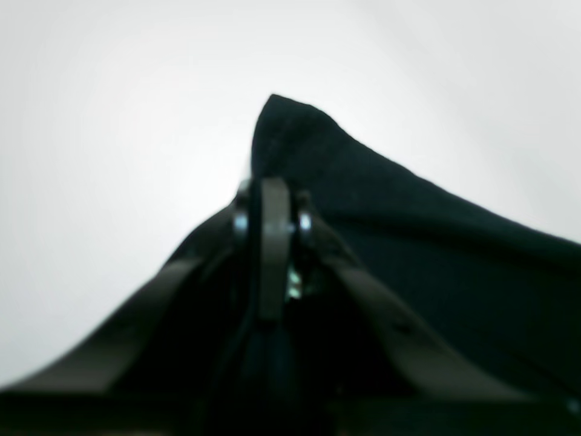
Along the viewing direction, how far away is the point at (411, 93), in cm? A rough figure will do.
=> 16 centimeters, roughly.
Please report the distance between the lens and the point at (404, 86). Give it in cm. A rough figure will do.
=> Around 16 centimeters.
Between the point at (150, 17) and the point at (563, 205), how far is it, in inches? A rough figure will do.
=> About 8 inches.
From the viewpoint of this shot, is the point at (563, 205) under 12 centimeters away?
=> no
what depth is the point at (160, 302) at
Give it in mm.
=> Looks like 65 millimeters.
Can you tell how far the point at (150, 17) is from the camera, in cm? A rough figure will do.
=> The depth is 15 centimeters.
